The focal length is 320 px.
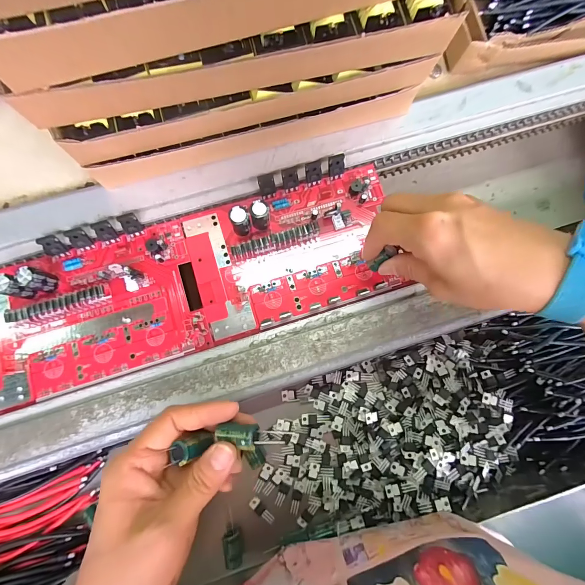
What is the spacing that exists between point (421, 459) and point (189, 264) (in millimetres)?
287

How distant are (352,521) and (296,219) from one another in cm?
29.7

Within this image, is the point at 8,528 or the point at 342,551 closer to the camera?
the point at 342,551

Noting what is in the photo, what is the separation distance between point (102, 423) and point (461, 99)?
1.509ft

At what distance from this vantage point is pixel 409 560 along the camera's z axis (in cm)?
18.7

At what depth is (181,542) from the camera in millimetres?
183

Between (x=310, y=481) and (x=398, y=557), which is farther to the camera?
(x=310, y=481)

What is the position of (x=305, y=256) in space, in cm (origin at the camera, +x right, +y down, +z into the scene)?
(1.3, -3.5, 31.0)

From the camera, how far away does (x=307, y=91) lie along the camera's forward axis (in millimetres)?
253

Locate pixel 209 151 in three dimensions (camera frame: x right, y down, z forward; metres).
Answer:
(-0.079, -0.135, 0.305)

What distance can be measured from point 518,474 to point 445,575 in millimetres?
197

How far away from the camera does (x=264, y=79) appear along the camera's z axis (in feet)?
0.764

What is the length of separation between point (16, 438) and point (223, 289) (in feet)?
0.675

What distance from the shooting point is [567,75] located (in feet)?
1.115

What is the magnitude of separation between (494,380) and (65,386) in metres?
0.402

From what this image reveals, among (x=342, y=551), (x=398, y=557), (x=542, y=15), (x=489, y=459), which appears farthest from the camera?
(x=542, y=15)

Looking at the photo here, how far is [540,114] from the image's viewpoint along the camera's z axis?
1.136ft

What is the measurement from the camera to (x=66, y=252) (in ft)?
0.982

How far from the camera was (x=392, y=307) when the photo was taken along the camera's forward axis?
291 millimetres

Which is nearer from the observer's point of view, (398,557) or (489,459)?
(398,557)

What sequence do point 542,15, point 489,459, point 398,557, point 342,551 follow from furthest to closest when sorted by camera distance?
1. point 542,15
2. point 489,459
3. point 342,551
4. point 398,557

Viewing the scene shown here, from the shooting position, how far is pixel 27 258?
0.981 ft

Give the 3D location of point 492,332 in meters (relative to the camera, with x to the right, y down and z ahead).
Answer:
(0.205, 0.041, 0.329)
